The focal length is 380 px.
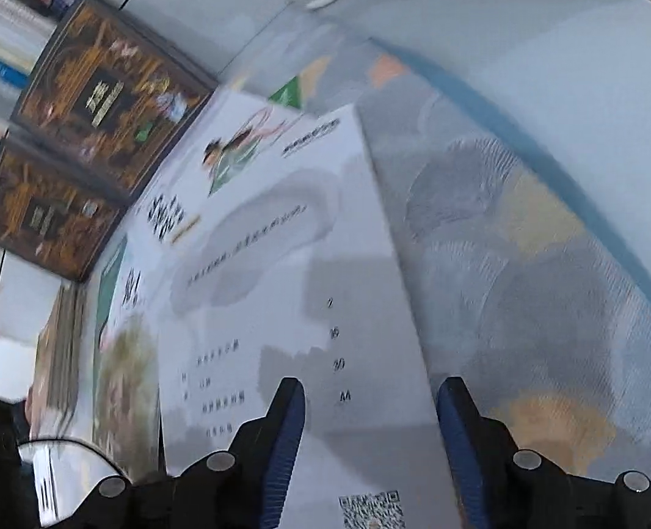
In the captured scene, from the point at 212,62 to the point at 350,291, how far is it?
1.337 ft

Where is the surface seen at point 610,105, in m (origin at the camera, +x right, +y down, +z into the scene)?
(0.109, -0.065, 0.107)

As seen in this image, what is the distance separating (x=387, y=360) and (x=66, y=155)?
18.81 inches

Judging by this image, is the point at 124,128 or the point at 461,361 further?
the point at 124,128

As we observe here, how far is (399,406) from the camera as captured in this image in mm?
118

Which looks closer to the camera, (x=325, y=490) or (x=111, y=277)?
(x=325, y=490)

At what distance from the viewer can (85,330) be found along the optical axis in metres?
0.44

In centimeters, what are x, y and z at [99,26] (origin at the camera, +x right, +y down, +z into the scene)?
(-25.8, -26.6, 30.2)

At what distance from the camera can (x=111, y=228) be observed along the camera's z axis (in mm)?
493

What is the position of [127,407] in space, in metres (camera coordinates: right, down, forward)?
(-0.154, 0.104, 0.244)

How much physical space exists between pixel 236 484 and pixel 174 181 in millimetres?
283

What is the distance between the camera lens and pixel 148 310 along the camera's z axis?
0.26 metres

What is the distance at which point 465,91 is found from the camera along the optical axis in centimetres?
15.5

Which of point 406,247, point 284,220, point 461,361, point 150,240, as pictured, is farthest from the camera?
point 150,240

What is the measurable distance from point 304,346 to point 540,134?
0.13m

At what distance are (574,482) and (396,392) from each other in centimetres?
6.8

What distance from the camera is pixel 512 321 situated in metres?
0.11

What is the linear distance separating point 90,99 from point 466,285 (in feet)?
1.48

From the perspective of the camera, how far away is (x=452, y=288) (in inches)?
4.87

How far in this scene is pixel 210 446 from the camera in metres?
0.16

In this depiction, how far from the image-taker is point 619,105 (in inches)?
4.10

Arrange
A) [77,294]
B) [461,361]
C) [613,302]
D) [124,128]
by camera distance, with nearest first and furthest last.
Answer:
[613,302] → [461,361] → [124,128] → [77,294]

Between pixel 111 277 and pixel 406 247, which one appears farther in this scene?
pixel 111 277
